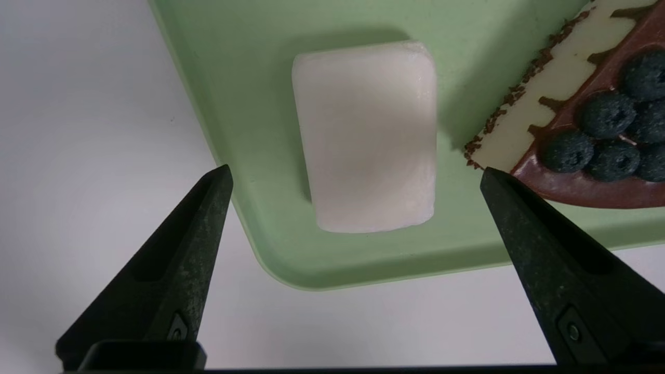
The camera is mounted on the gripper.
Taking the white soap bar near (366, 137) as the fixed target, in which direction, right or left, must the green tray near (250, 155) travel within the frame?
right
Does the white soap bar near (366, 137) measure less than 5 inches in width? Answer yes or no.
yes
